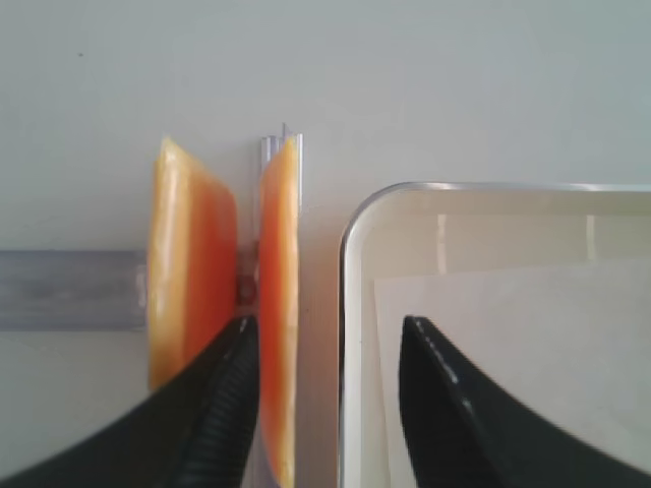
**Question:** Say whether the tray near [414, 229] is less than 20 centimeters from the pincer tips.
**Answer:** yep

